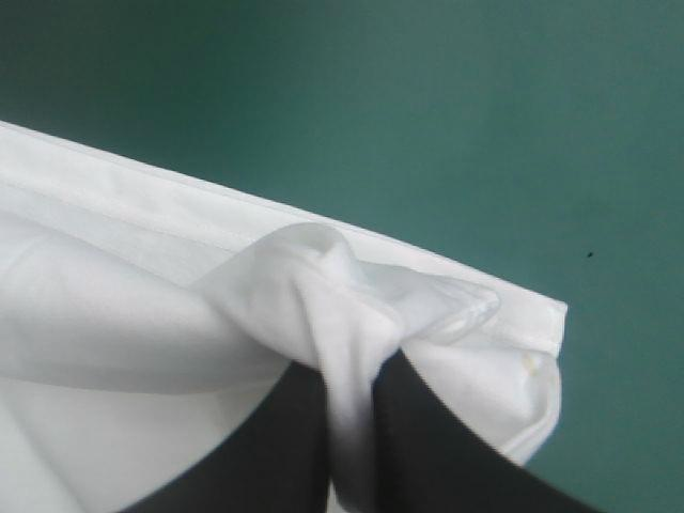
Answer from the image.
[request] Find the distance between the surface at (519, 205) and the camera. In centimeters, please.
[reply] 22 centimeters
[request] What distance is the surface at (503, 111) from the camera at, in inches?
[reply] 9 inches
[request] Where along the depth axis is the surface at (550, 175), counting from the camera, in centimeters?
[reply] 22 centimeters
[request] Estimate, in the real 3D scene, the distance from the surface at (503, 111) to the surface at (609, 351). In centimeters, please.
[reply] 11 centimeters
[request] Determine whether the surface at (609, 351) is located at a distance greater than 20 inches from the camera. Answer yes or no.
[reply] no
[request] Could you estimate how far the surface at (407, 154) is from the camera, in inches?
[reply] 9 inches
